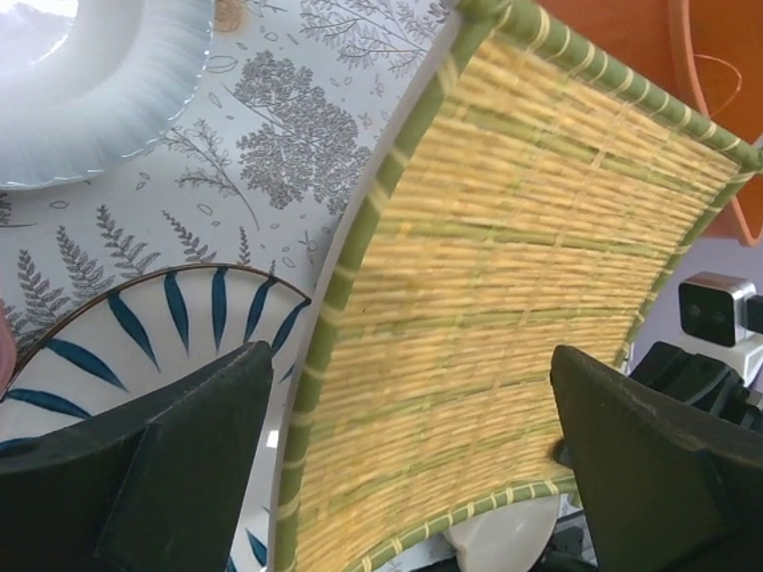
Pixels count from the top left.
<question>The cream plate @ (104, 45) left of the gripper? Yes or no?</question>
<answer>Yes</answer>
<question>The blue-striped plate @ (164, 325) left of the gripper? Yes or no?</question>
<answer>Yes</answer>
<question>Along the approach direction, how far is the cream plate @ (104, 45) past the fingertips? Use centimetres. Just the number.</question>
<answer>13.9</answer>
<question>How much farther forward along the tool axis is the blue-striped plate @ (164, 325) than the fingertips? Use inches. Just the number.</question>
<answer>2.7</answer>
